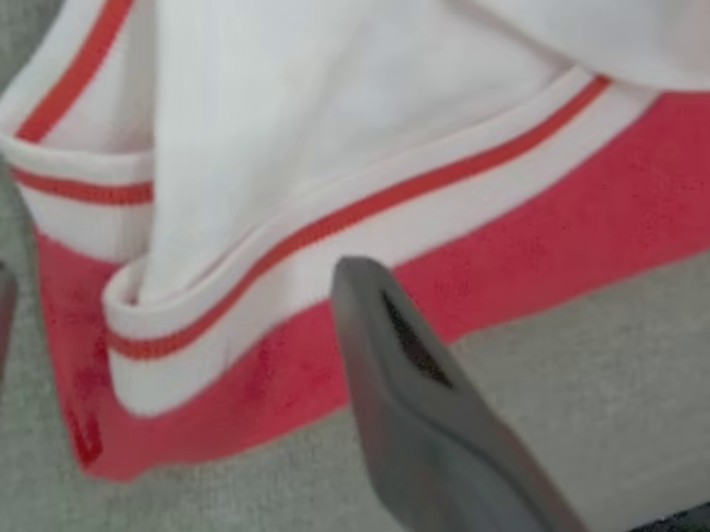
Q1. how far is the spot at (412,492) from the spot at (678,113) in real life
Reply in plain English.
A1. Around 10.4 cm.

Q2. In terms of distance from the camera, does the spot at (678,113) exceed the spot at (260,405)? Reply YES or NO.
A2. YES

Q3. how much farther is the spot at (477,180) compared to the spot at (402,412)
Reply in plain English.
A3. 5.4 cm more distance.

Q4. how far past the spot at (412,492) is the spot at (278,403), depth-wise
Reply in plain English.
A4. 4.8 cm, approximately.

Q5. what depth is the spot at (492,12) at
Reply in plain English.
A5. It's roughly 12.6 cm from the lens.

